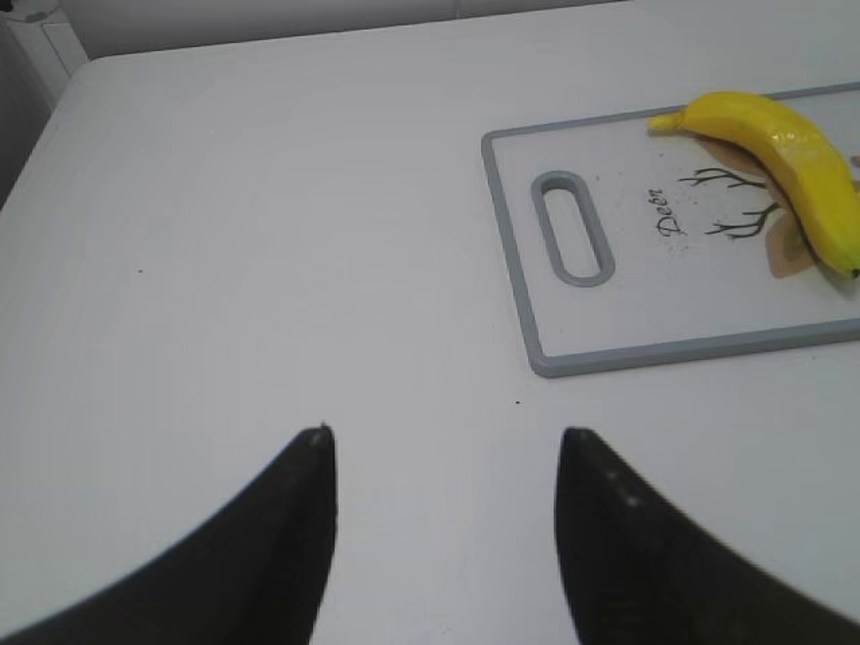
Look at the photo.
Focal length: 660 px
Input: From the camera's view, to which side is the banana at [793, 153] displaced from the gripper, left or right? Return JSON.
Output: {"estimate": "right"}
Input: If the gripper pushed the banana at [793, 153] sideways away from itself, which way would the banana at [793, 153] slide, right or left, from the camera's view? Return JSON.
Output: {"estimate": "right"}
